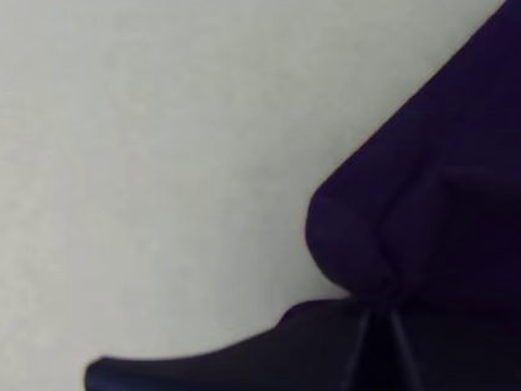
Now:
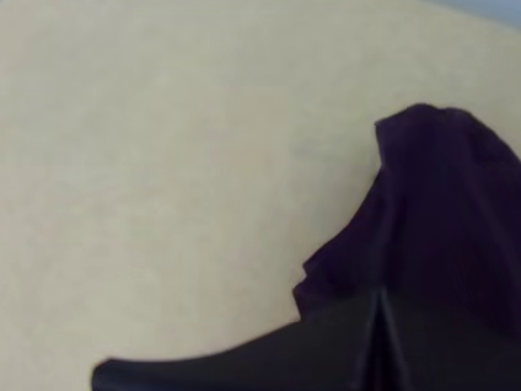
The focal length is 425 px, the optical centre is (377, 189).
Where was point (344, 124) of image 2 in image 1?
out of view
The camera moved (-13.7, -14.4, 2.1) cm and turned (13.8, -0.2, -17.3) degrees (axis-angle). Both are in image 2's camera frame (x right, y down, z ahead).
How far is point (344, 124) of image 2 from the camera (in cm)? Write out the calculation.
Match in image 1: out of view, so can't triangulate
Estimated depth ≈ 22.6 cm
